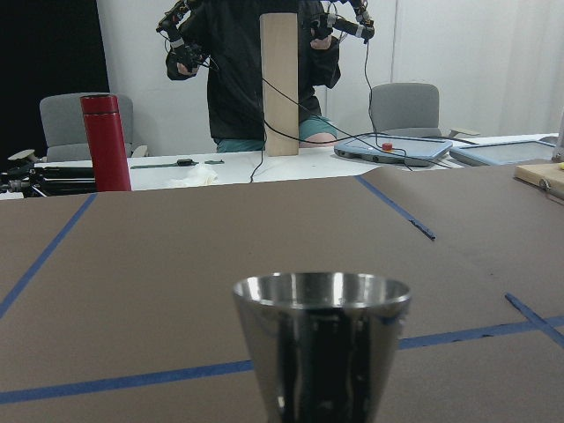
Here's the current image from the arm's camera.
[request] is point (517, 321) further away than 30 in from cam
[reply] no
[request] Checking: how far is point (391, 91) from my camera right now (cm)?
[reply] 222.1 cm
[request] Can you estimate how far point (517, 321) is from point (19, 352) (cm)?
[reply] 35.9 cm
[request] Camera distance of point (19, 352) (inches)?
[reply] 11.2 in
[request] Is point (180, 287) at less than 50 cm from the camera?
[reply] yes
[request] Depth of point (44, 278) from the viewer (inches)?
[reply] 14.9 in
